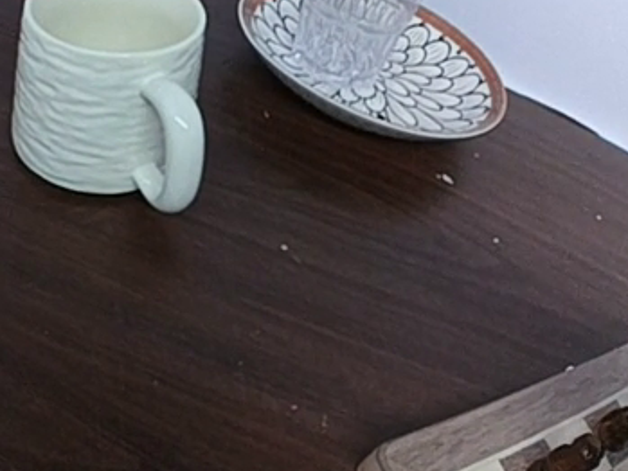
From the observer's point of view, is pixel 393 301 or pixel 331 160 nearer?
pixel 393 301

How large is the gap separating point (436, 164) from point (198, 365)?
230mm

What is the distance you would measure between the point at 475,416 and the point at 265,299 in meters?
0.113

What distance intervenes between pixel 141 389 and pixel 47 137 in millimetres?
130

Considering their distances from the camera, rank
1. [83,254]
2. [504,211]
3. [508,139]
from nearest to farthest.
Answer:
[83,254] < [504,211] < [508,139]

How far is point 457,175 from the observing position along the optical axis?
41.0 centimetres

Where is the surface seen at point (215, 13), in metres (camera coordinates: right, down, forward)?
(-0.078, -0.177, 0.458)

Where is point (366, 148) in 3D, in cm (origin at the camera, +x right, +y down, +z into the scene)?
(3.4, -5.7, 39.6)

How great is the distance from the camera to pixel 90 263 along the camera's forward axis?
0.272 m

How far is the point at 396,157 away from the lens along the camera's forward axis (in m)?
0.400

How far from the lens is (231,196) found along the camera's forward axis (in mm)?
328

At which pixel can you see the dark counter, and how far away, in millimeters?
(67, 342), 242 millimeters

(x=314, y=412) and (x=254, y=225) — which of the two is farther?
(x=254, y=225)

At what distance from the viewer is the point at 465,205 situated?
39.0 centimetres

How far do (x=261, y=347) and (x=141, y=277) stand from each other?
0.215ft

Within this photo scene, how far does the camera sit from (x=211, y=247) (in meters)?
0.301

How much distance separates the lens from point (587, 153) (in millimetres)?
502

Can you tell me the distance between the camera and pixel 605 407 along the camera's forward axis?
279 mm
